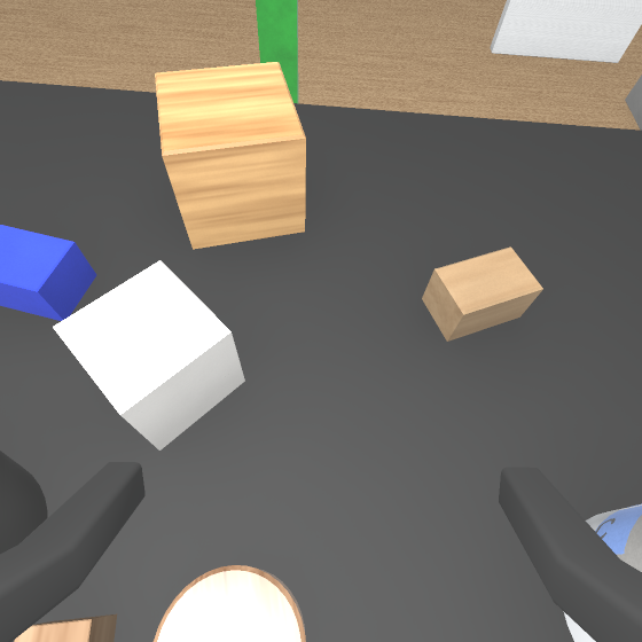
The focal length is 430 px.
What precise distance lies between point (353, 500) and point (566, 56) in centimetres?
265.7

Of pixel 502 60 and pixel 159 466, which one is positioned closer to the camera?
pixel 159 466

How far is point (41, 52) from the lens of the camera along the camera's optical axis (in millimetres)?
1963

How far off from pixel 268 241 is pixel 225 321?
0.053 metres

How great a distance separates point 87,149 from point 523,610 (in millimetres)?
314

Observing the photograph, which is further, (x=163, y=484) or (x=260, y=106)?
(x=260, y=106)

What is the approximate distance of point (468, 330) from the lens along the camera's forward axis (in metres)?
0.197

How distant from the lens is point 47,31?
6.747 ft

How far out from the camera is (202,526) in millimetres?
156

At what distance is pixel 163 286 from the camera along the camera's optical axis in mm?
158

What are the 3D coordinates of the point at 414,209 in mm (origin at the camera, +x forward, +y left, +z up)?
(244, -53, 64)

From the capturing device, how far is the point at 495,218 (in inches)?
9.58

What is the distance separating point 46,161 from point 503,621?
317 mm

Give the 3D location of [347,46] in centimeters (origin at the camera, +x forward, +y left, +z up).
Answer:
(209.5, -13.2, 134.6)

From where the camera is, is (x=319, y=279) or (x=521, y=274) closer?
(x=521, y=274)

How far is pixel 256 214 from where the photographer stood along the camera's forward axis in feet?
0.695

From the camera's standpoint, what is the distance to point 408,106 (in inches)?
73.20
